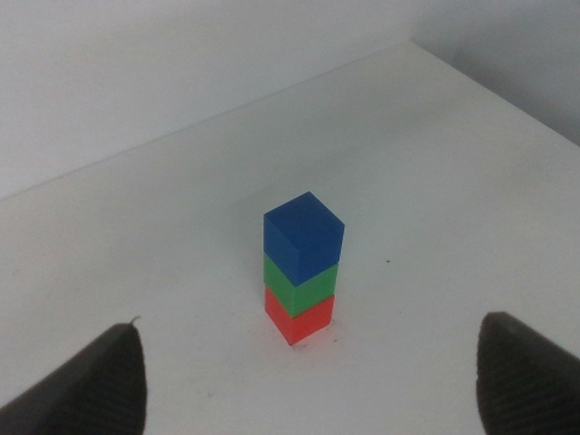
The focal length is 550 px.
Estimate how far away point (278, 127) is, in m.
0.772
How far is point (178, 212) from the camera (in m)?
0.666
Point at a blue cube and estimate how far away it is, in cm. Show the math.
Position in the image: (302, 227)
Opposite edges: (285, 205), (323, 271)
Apparent size = √((323 − 285)² + (271 − 205)²) = 76 px
Real size ≈ 6.7 cm
Depth = focal length × real size / apparent size = 550 × 6.7 / 76 = 48.5 cm
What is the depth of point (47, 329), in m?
0.557
